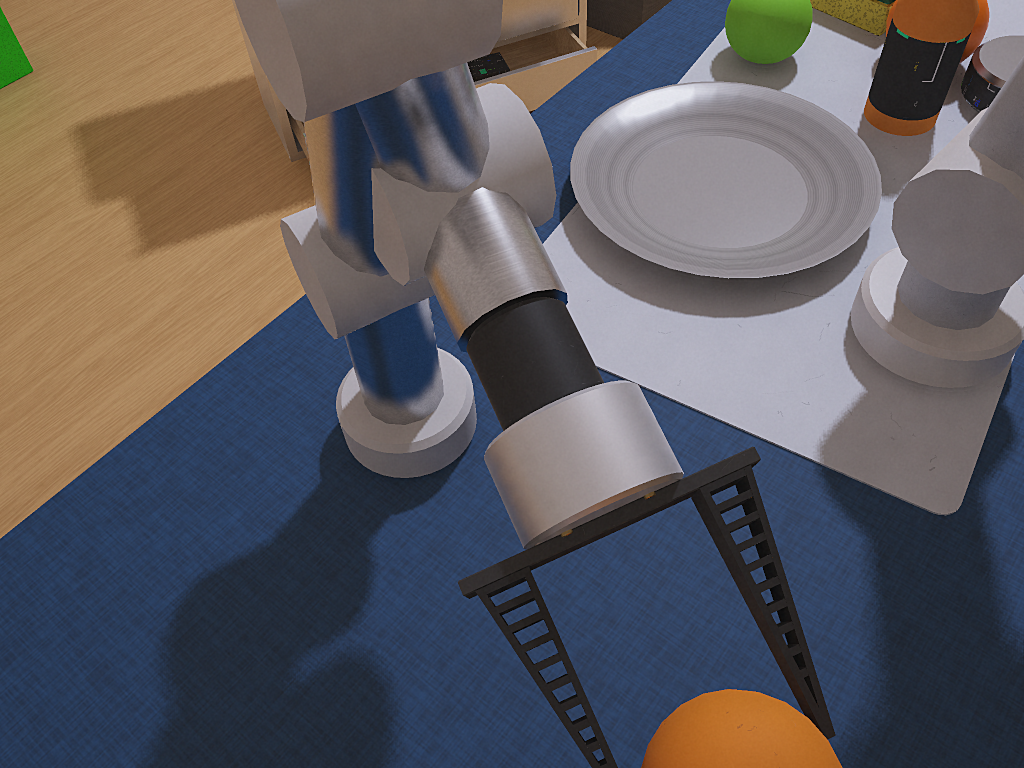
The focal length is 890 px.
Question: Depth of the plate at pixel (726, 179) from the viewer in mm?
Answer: around 698 mm

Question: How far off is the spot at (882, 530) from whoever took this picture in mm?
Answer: around 510 mm

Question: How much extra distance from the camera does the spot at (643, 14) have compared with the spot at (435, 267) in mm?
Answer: around 1557 mm

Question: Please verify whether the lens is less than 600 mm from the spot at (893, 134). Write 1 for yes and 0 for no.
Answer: 0

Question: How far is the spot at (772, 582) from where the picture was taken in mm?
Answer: around 320 mm

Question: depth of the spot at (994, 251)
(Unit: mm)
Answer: around 480 mm

